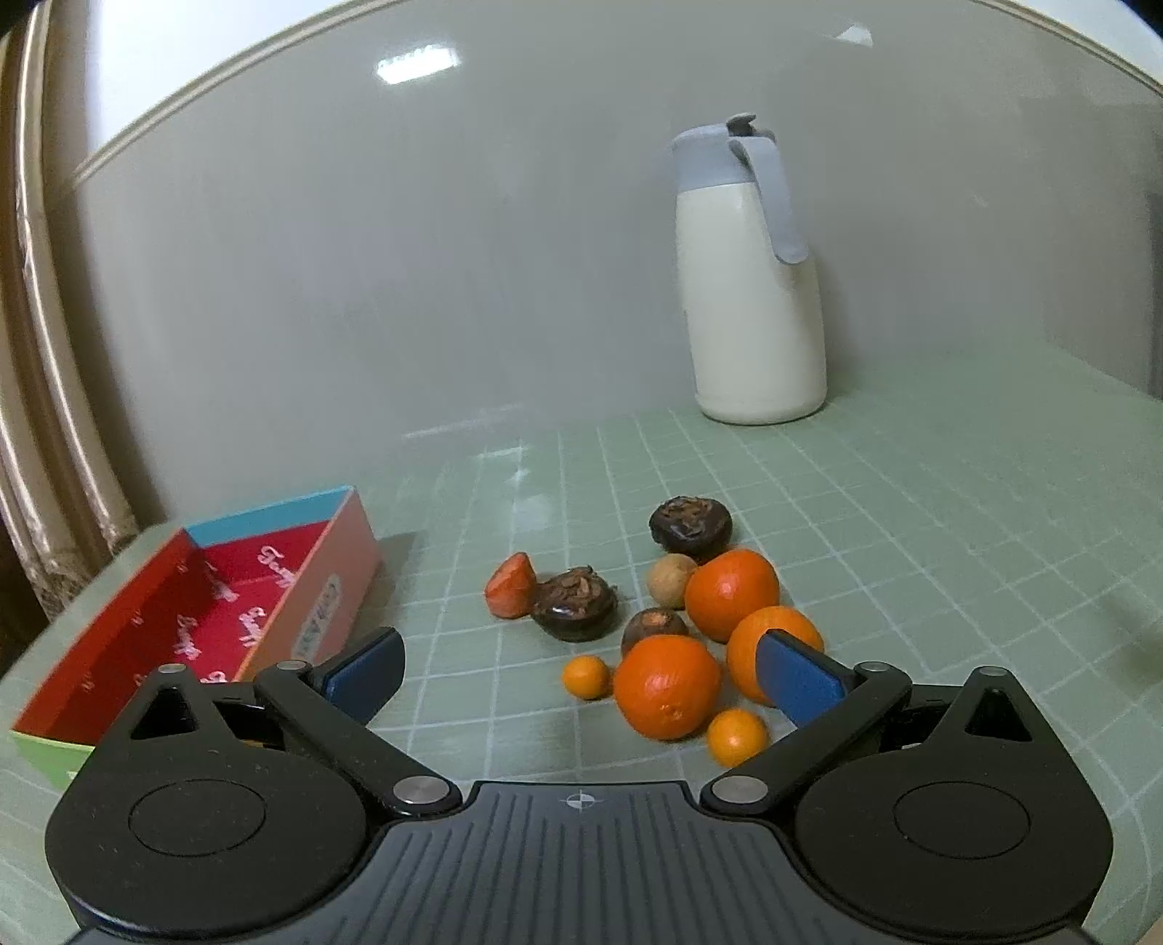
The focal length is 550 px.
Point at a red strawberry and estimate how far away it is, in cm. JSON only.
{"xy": [511, 584], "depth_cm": 28.3}
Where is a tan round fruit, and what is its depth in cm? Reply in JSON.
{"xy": [671, 580], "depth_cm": 25.7}
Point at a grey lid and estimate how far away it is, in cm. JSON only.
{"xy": [706, 161], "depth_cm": 37.9}
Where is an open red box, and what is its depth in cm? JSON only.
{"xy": [211, 618], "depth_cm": 33.3}
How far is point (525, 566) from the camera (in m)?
0.289
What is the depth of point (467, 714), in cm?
22.9
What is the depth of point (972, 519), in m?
0.270
